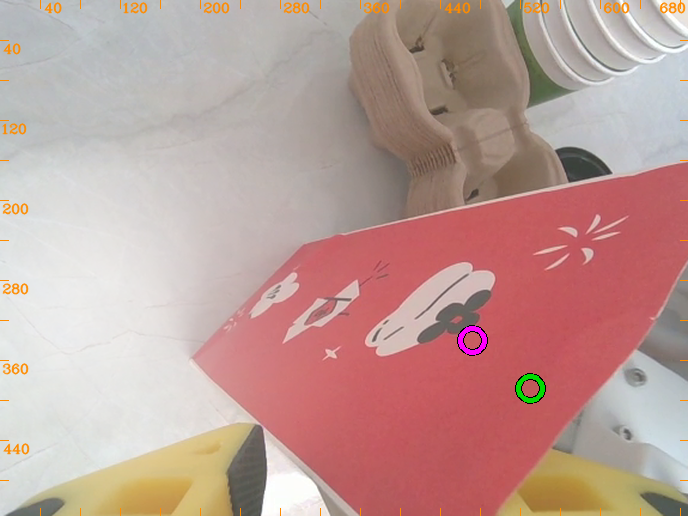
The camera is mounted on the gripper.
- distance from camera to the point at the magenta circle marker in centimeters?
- About 8.8 cm.
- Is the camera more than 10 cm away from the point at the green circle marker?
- Nope.
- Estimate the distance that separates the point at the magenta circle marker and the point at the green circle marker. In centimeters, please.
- About 1.9 cm.
